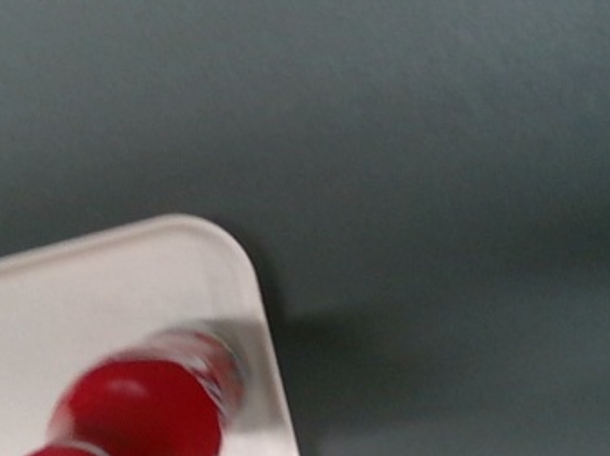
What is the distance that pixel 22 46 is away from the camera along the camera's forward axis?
1.030ft

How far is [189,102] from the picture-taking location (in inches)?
12.32

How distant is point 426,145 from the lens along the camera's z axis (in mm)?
312

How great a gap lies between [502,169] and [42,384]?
225mm

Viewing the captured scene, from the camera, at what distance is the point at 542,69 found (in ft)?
1.03

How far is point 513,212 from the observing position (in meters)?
0.31

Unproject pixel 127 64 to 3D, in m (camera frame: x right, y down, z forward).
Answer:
(-0.080, -0.073, 0.314)

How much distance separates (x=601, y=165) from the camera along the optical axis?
312 millimetres

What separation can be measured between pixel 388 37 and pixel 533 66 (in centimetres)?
6.2

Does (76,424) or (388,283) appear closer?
(76,424)

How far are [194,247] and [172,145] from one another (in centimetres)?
4.6

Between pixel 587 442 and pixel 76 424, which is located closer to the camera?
pixel 76 424

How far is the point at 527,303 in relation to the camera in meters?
0.31

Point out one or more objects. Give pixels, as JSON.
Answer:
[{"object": "coke bottle", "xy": [129, 451]}]

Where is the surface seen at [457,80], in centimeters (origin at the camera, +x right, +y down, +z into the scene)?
(6.4, -6.2, 31.4)

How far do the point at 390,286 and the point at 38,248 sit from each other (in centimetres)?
15.9

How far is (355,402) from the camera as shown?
0.31 metres
